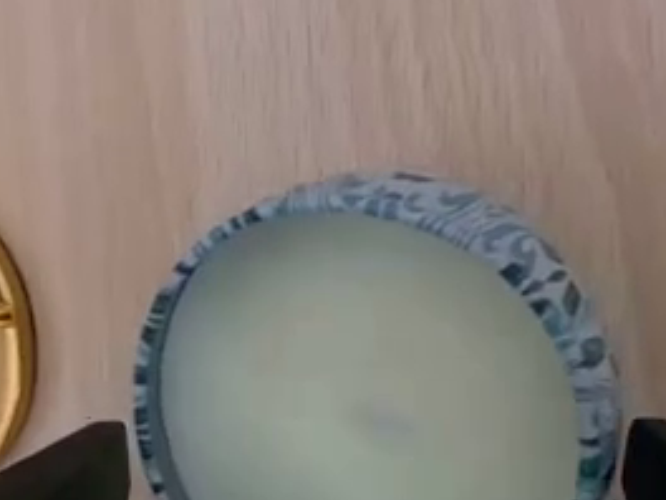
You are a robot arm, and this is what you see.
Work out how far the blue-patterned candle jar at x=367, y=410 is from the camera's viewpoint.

0.097m

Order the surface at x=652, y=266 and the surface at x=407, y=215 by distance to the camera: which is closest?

The surface at x=407, y=215

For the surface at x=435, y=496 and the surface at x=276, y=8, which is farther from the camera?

The surface at x=276, y=8

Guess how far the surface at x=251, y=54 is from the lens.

0.136m

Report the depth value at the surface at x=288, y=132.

0.135m

